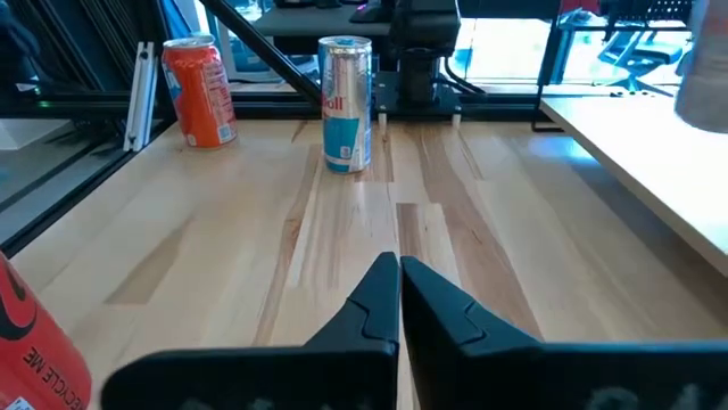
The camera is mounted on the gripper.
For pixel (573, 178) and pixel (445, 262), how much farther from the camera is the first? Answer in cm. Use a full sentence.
The range offset of pixel (573, 178) beyond pixel (445, 262) is 11.6 cm.

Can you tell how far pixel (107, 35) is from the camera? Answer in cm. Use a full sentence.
Pixel (107, 35) is at a depth of 225.8 cm.

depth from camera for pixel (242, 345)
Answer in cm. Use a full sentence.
In camera coordinates, pixel (242, 345) has a depth of 23.2 cm.

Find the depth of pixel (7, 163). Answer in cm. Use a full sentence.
From where the picture was taken, pixel (7, 163) is about 214.3 cm away.

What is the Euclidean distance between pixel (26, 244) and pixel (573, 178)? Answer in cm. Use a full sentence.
The real-world distance between pixel (26, 244) and pixel (573, 178) is approximately 53.4 cm.

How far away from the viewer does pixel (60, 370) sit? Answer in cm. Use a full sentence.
In camera coordinates, pixel (60, 370) has a depth of 17.5 cm.

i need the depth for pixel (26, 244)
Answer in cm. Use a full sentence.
Looking through the camera, pixel (26, 244) is about 31.0 cm away.

